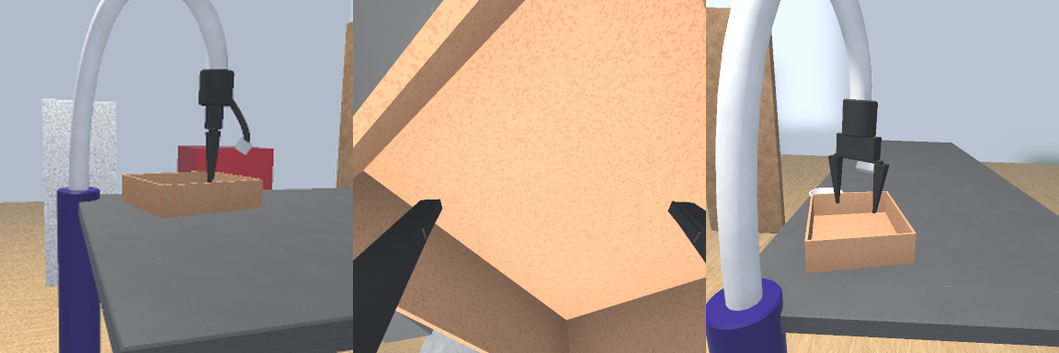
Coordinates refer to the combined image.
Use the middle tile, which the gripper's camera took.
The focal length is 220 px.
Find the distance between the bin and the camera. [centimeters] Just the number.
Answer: 12.2
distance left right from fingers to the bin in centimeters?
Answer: right 0.5
